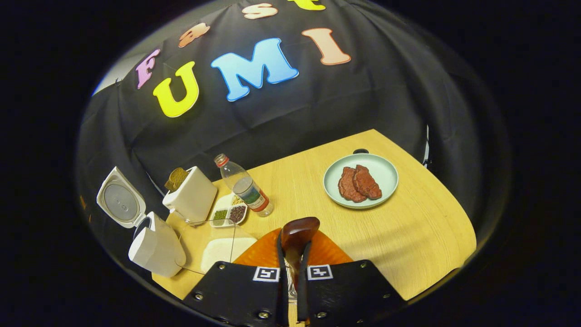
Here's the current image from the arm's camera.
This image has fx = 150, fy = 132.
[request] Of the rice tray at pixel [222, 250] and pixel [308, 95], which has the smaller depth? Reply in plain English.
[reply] I'd say the rice tray at pixel [222, 250].
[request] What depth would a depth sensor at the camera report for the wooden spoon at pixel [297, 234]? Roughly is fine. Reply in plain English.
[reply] Roughly 0.10 m from the viewpoint.
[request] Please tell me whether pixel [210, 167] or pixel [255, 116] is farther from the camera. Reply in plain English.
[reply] Pixel [210, 167].
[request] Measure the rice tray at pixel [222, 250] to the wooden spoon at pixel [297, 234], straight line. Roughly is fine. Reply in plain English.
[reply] approx 0.37 m
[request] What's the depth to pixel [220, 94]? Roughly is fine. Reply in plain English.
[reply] Estimated at 0.54 m.
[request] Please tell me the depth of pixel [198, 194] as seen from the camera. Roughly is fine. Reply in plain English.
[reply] Roughly 0.47 m.
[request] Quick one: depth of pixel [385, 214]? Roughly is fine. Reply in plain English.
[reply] It's 0.27 m away.
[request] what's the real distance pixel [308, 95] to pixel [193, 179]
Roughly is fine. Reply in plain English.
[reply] Looks like 0.62 m.
